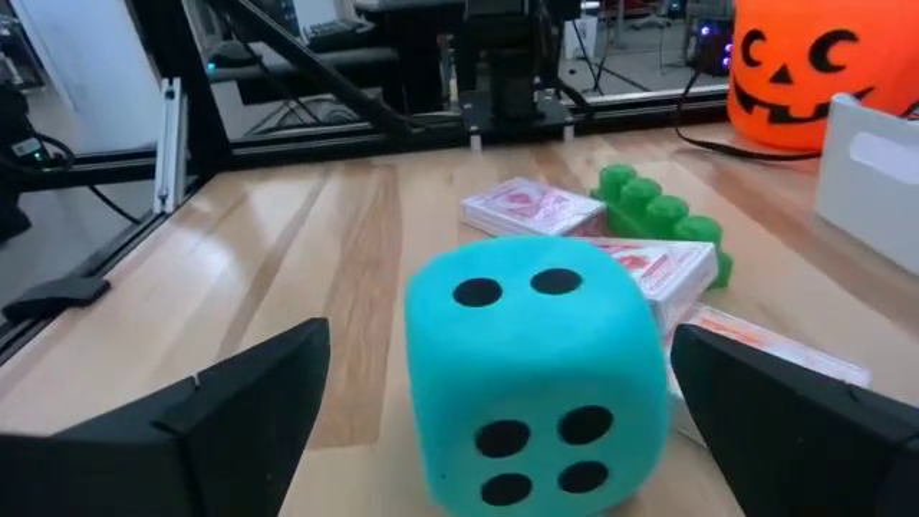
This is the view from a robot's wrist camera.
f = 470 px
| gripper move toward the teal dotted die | Right by 1.1 centimetres, down by 1.8 centimetres and forward by 1.4 centimetres |
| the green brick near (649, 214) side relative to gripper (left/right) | Right |
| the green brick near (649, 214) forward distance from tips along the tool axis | 19.7 centimetres |
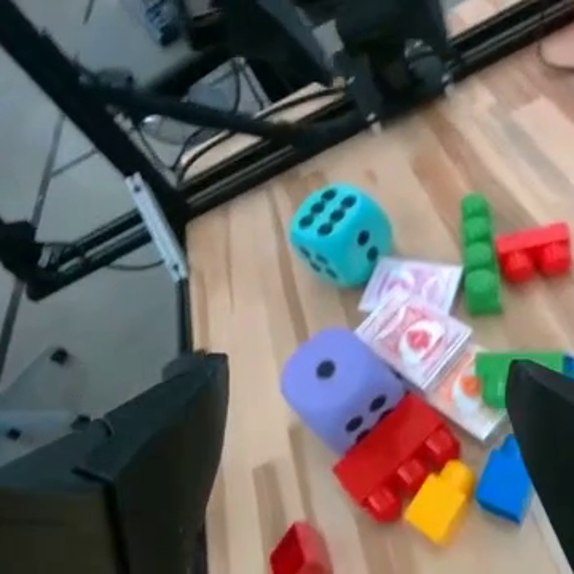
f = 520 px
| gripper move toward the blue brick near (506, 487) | Right by 11.9 centimetres, down by 20.3 centimetres and forward by 19.7 centimetres |
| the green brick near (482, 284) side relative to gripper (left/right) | Right |
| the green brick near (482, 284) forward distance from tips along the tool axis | 34.0 centimetres |
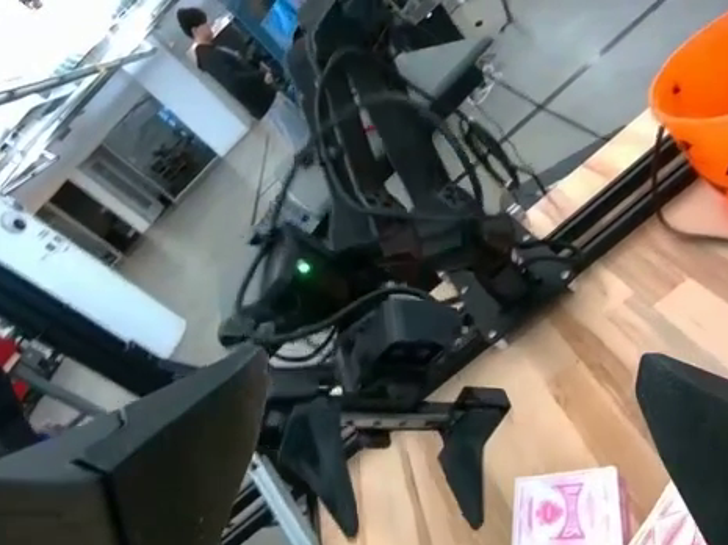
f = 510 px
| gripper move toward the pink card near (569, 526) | Right by 11.6 centimetres, down by 26.3 centimetres and forward by 21.0 centimetres |
